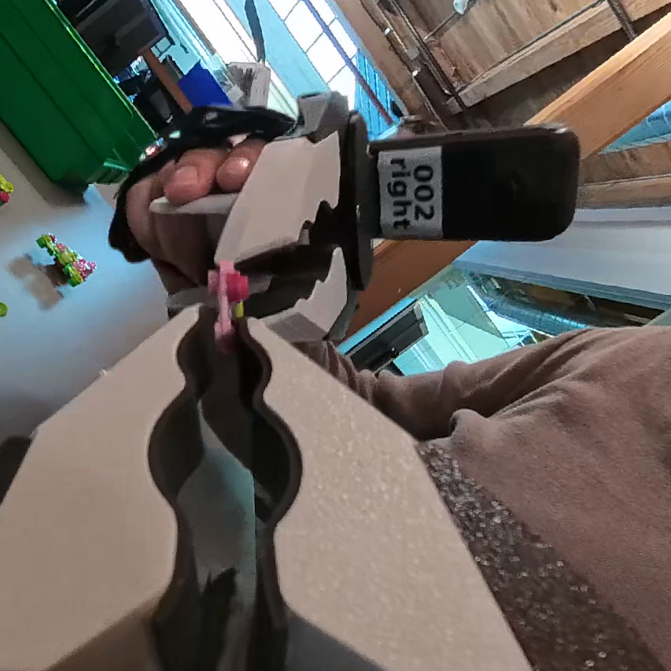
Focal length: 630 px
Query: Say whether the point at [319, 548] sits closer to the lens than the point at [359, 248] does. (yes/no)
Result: yes
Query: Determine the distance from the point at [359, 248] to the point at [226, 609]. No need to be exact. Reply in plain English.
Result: approx 18 centimeters
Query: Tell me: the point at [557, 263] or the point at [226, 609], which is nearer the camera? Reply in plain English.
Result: Closer: the point at [226, 609]
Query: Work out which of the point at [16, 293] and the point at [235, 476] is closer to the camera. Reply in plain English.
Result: The point at [16, 293].
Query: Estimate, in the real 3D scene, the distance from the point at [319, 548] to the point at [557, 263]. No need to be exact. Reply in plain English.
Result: Around 502 centimeters, point to point.
